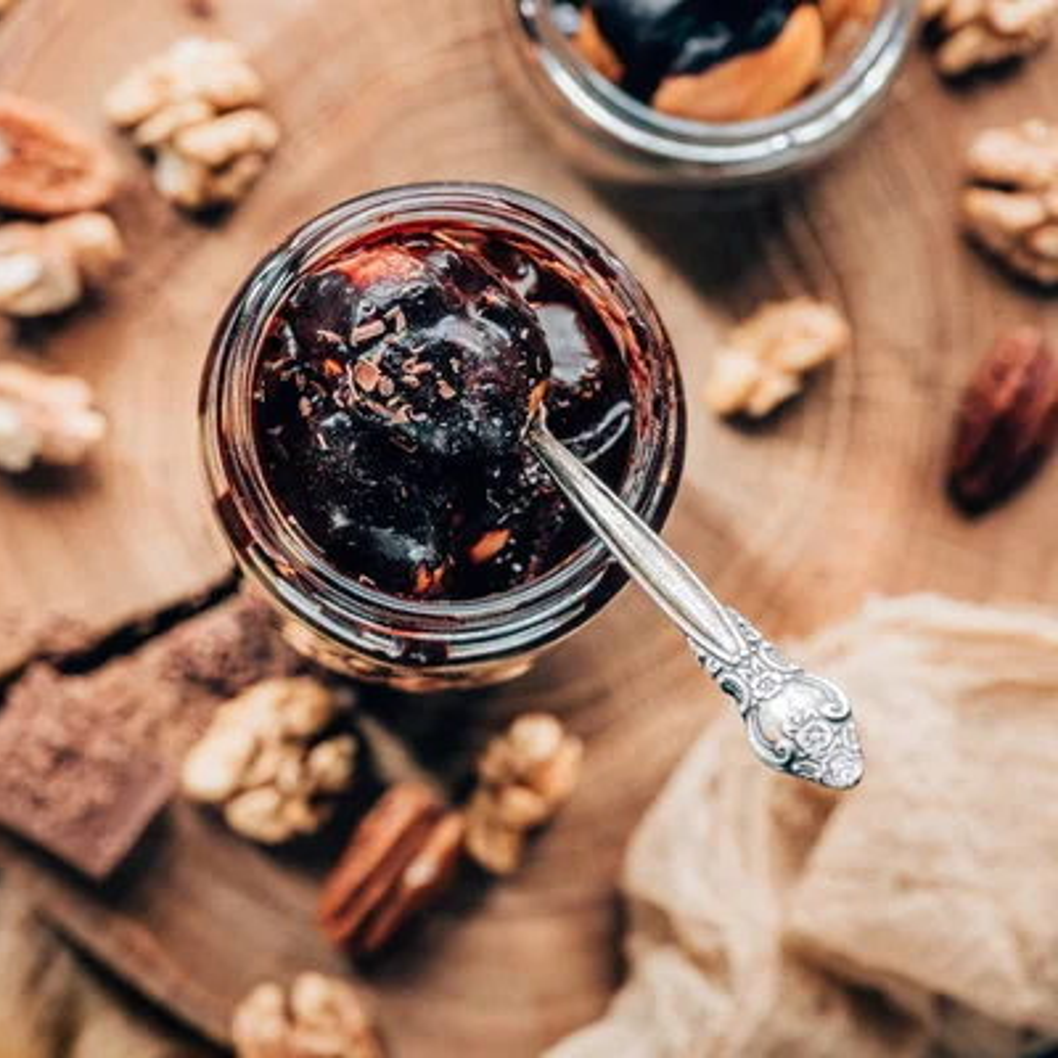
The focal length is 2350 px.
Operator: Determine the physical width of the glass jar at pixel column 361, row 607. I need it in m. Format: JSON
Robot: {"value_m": 0.080}
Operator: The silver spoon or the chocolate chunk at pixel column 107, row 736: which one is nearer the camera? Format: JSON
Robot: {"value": "silver spoon"}
